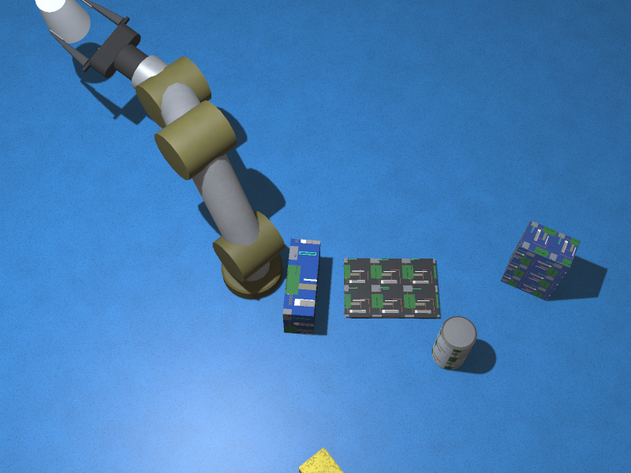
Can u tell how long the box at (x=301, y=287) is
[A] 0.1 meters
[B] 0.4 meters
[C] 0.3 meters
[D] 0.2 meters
D
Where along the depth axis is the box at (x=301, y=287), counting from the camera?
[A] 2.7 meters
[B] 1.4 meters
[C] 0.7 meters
B
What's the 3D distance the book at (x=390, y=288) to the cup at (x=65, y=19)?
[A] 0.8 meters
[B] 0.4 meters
A
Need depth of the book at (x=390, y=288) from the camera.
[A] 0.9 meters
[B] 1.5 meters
B
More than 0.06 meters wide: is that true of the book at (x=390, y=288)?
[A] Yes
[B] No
A
